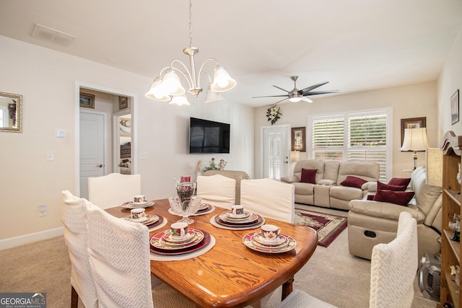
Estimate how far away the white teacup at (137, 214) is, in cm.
138.2
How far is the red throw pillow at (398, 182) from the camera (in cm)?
314.3
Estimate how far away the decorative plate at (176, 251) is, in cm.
98.7
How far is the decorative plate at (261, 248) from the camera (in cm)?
100.6
